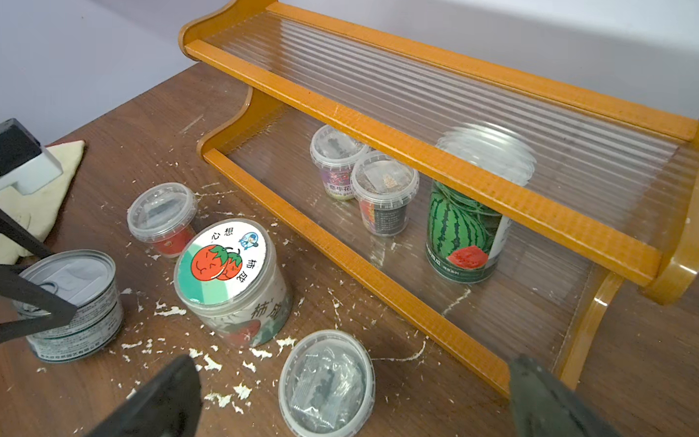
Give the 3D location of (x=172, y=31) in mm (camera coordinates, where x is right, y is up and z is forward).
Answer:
(-378, 374, 676)

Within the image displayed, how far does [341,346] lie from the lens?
26.1 centimetres

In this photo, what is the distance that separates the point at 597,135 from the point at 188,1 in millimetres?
781

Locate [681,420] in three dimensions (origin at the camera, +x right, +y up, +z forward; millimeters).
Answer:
(255, -143, 266)

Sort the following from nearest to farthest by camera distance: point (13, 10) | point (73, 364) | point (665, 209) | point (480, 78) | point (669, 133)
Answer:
point (665, 209)
point (669, 133)
point (480, 78)
point (73, 364)
point (13, 10)

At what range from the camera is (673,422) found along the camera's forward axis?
0.872 feet

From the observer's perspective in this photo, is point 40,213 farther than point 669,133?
Yes

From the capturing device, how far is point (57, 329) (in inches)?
11.26

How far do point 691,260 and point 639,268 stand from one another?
0.020m

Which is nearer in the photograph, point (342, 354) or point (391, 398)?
point (342, 354)

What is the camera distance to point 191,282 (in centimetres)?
27.6

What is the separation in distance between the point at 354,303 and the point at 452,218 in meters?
0.136

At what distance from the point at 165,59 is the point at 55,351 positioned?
0.600 metres

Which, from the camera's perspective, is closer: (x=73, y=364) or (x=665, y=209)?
(x=665, y=209)

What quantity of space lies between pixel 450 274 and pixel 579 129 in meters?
0.158

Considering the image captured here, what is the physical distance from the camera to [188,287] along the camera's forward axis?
274 mm

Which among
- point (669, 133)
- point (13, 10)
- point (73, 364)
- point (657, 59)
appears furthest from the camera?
point (13, 10)

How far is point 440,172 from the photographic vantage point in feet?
0.733

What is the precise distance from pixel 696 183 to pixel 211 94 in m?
0.655

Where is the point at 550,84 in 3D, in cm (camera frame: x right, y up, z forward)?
(17.1, 10.7, 27.2)

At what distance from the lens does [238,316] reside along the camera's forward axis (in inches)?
11.01

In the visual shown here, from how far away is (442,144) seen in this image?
24.5 centimetres

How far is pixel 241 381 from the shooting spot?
313 mm
